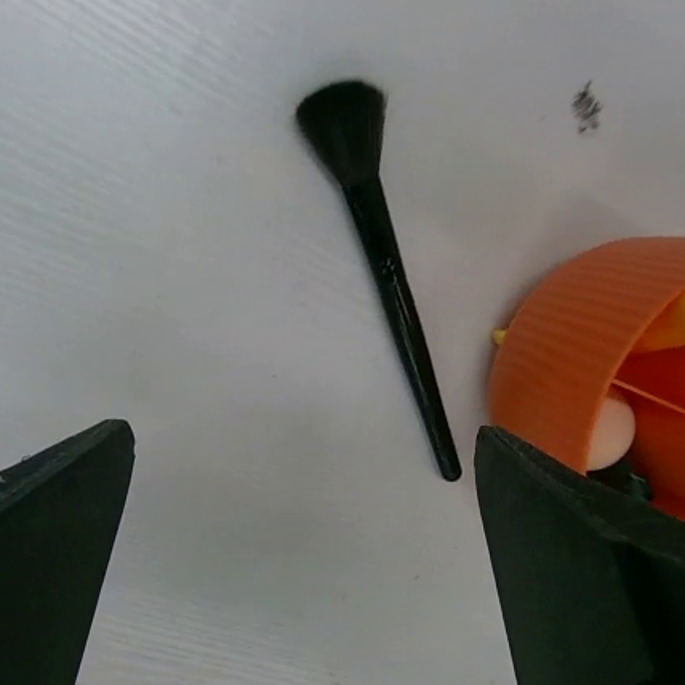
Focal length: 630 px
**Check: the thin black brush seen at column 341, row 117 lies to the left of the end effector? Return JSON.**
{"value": false}

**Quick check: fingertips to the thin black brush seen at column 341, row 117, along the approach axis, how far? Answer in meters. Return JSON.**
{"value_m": 0.149}

